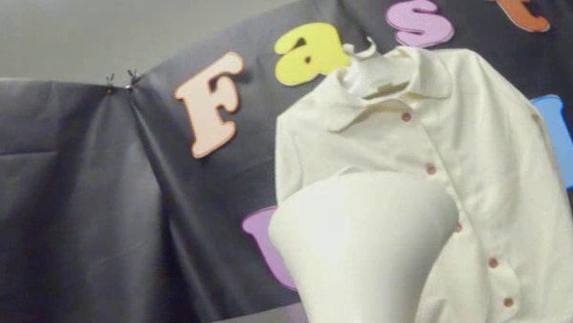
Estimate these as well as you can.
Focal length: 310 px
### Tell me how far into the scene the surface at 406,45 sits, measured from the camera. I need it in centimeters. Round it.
roughly 82 cm

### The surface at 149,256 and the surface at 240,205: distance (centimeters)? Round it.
roughly 31 cm

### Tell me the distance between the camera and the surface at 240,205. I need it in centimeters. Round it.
roughly 85 cm

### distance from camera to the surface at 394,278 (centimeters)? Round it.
roughly 12 cm

